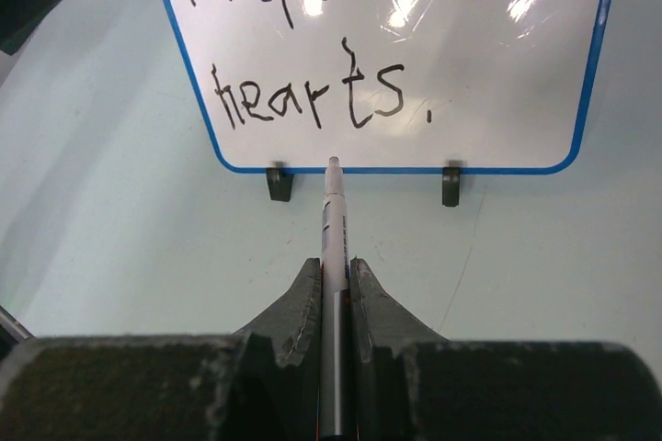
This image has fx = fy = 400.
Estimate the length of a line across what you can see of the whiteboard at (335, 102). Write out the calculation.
Actual span ≈ 29.9 cm
Endpoints: (199, 102), (588, 102)
Span in pixels = 588 - 199 = 389 px
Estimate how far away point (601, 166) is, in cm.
30.2
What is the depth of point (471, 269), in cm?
31.1
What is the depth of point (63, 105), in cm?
50.8
